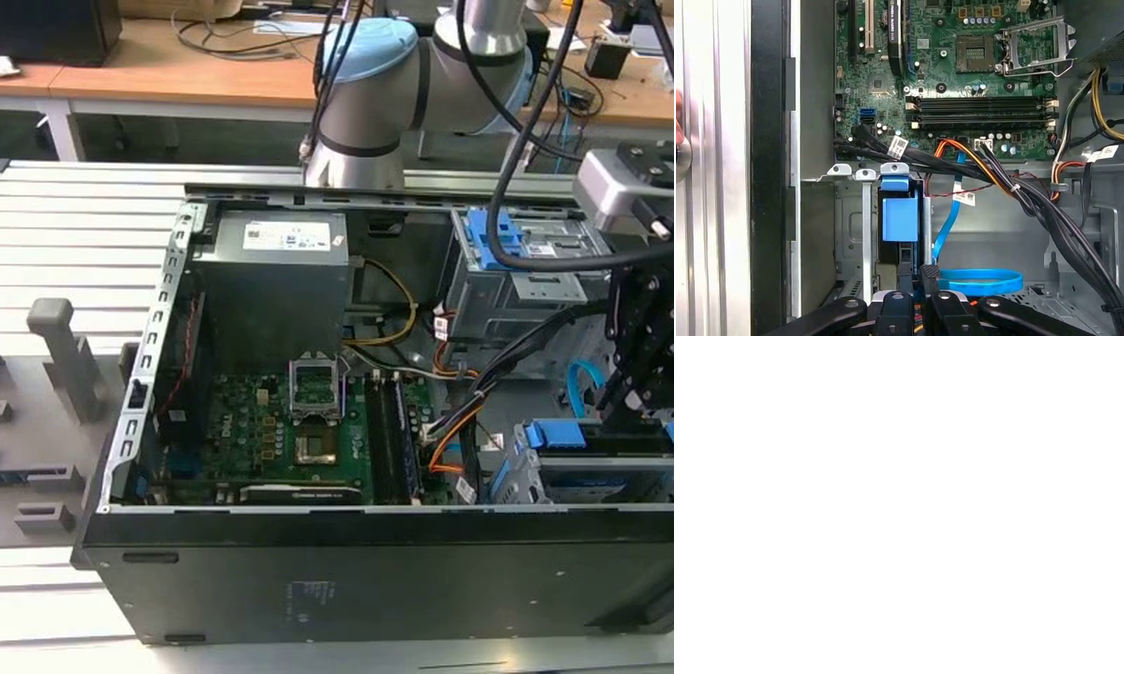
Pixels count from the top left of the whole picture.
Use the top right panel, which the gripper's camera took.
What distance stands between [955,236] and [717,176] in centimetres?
30.2

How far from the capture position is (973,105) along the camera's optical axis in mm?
300

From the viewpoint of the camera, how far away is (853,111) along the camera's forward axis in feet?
1.037

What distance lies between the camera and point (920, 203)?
181 mm

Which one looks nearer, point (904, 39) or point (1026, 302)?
point (904, 39)

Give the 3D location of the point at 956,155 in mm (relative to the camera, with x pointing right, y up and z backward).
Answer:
(63, 16, -298)

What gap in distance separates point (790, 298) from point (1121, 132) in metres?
0.366

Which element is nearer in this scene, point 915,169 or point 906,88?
point 915,169

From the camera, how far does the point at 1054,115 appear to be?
0.288m

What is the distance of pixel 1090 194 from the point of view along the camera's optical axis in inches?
9.67

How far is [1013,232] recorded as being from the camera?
322mm

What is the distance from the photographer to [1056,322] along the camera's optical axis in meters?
0.096

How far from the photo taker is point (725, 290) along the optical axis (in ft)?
1.124

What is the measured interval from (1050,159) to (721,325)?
0.442m

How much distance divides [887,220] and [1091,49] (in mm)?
249

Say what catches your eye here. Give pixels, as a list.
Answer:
- flat light-blue data cable [977, 282]

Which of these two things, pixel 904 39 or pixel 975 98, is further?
pixel 975 98

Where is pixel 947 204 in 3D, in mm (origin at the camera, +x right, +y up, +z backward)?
(57, -39, -324)
